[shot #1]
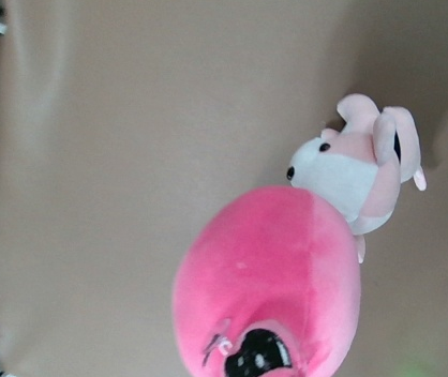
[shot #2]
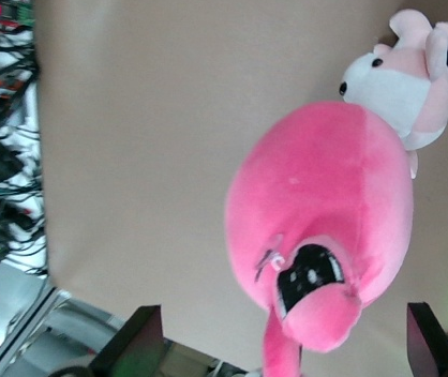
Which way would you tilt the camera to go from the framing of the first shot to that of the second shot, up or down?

down

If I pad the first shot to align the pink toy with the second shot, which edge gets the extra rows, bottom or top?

bottom

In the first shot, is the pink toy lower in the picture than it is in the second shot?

yes

